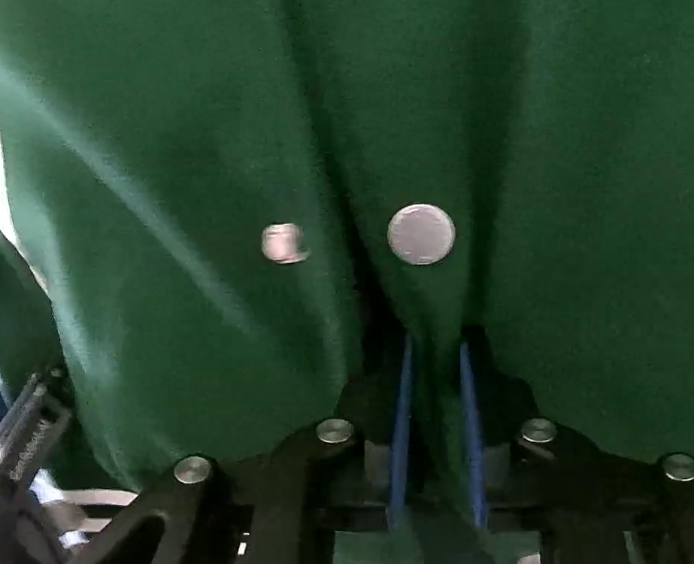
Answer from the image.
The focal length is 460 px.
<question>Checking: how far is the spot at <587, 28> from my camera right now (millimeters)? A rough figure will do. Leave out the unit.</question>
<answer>72</answer>
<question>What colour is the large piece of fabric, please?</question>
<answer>Dark green</answer>
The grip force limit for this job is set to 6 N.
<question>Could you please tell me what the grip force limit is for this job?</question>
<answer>The grip force limit is 6 N.</answer>
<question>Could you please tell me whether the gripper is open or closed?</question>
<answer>Slightly open</answer>
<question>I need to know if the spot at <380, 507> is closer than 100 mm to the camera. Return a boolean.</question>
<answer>true</answer>
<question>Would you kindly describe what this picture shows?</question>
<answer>A black gripper with blue inner pads is held over a creased green cloth on which a silver coin-like disc and a smaller, blurry pinkish object can be seen.</answer>
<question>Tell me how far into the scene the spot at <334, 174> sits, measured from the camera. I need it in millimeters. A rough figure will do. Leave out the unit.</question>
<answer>99</answer>
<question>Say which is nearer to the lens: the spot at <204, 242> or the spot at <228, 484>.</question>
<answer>spot at <228, 484></answer>
